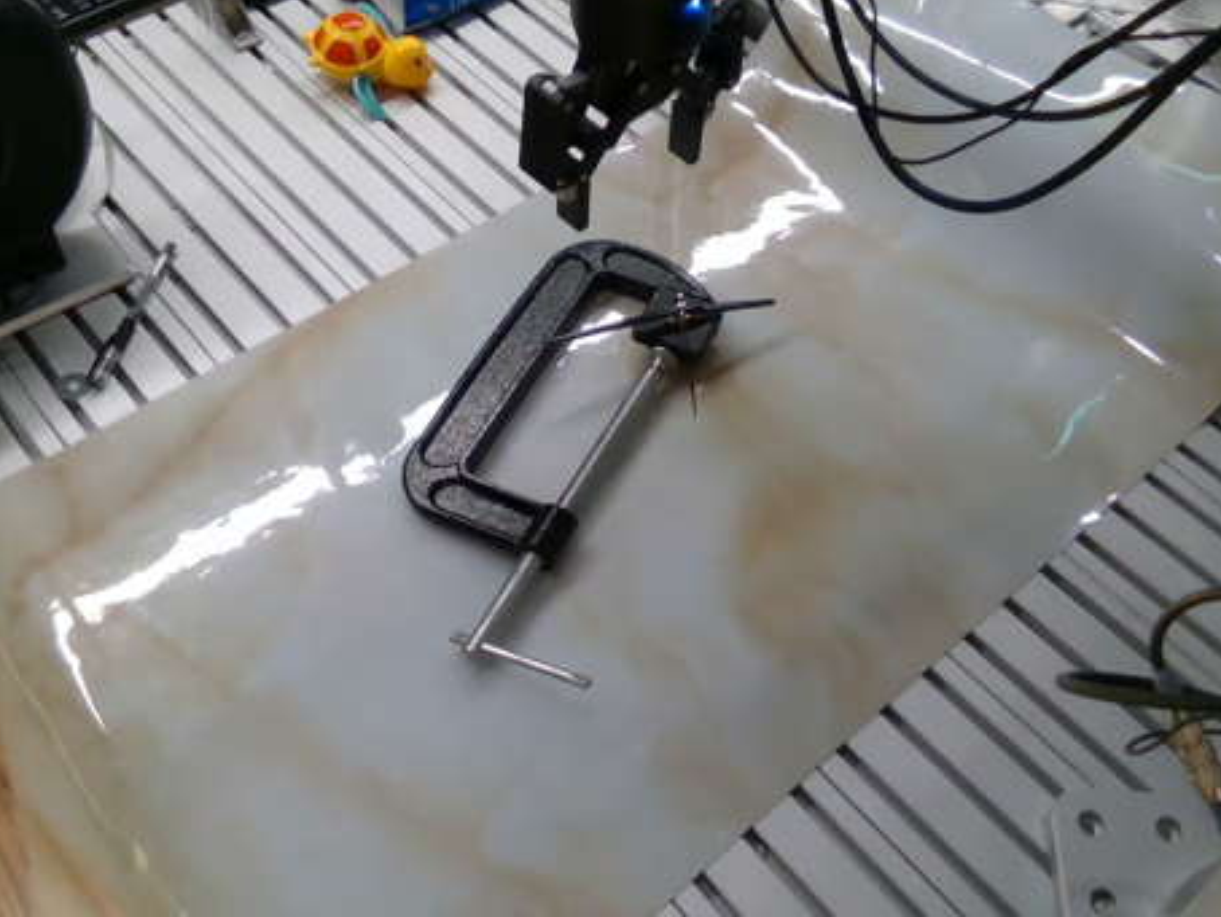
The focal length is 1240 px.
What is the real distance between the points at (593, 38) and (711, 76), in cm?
11.6
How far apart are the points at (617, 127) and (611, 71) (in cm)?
3.3
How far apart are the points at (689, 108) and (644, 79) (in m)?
0.08
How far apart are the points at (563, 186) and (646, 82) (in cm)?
7.5
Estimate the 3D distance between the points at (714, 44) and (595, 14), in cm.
11.3
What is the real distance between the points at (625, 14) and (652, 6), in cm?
1.4
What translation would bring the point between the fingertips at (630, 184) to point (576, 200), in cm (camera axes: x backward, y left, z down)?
3.9, 3.1, 1.7
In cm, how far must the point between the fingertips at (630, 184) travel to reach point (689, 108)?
5.6
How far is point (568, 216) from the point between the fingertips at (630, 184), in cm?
5.6
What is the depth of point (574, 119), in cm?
67.9
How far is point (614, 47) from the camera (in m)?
0.63
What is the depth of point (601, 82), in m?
0.65
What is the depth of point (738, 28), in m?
0.70
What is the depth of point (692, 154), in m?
0.75
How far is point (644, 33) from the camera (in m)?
0.62
